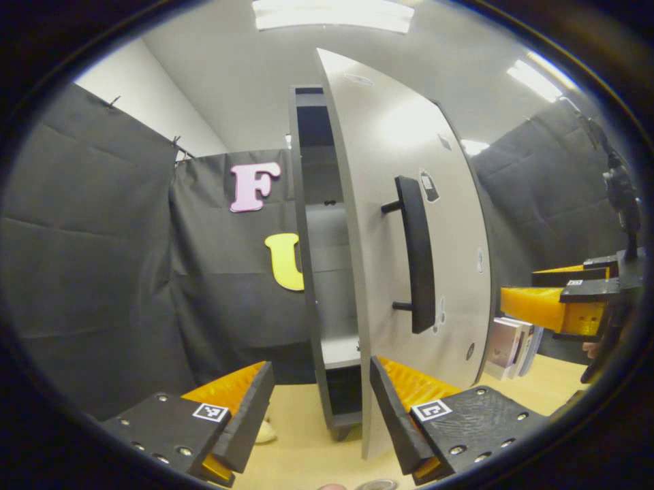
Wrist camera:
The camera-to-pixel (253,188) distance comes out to 104.2cm.
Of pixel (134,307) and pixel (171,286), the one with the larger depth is pixel (171,286).
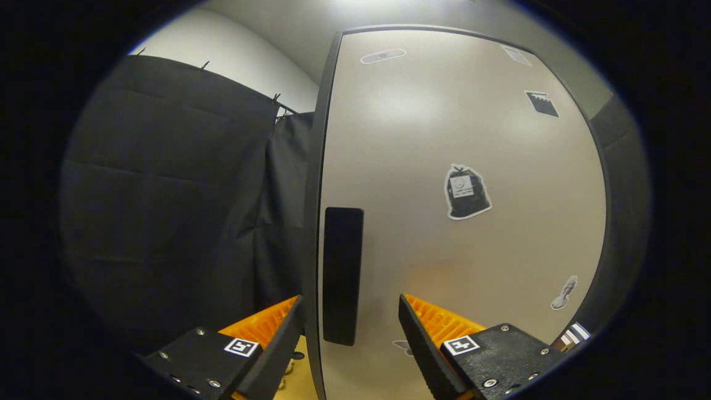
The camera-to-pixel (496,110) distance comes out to 15.4cm.
